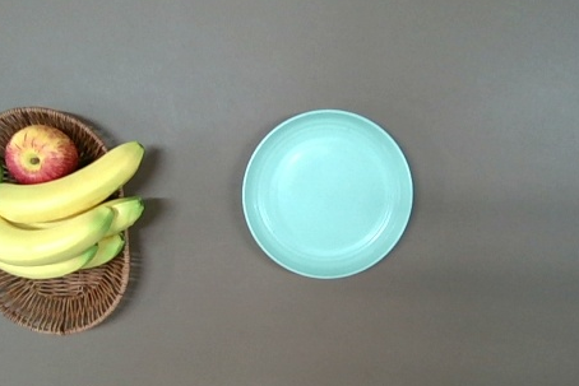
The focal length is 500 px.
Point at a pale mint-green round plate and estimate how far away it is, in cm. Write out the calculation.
Position in the image: (329, 180)
Opposite edges: (242, 194), (412, 194)
Apparent span = 412 - 242 = 170 px
Real span: about 19.8 cm
Distance = focal length * real span / apparent span = 500 * 19.8 / 170 = 58.2 cm
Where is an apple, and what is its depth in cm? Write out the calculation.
Position in the image: (40, 153)
Opposite edges: (42, 125), (42, 181)
Apparent span = 181 - 125 = 56 px
Real span: about 6.2 cm
Distance = focal length * real span / apparent span = 500 * 6.2 / 56 = 55.4 cm
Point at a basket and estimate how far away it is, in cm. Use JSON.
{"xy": [70, 303], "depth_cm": 63.5}
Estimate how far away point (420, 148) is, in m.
0.59
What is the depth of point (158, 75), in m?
0.58
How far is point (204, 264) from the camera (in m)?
0.63
